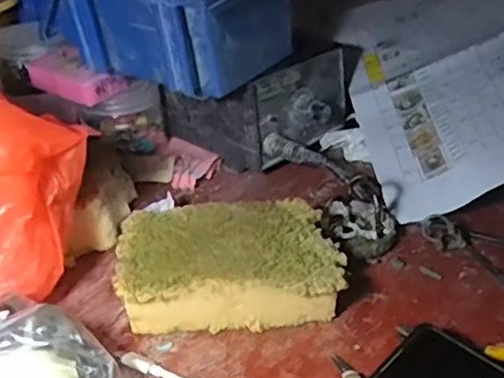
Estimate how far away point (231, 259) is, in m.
0.39
